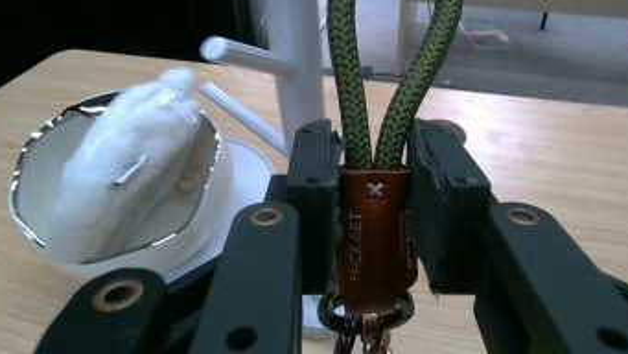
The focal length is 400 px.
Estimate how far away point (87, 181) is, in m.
0.20
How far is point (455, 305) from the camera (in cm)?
27.3
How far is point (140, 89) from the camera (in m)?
0.23
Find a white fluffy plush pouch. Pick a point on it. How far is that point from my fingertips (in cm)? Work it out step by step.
Where the fingertips would meet: at (369, 155), depth ≈ 11.2 cm
White fluffy plush pouch: at (126, 163), depth ≈ 20.6 cm
Forward = object depth − fingertip depth = 20.6 − 11.2 = 9.4 cm
Right of the fingertips ≈ -11.8 cm
Down from the fingertips ≈ 0.9 cm
Total distance = √(forward² + right² + down²) = √(9.4² + (-11.8)² + 0.9²) = 15.1 cm
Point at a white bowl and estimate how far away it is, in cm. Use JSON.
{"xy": [196, 214], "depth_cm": 24.6}
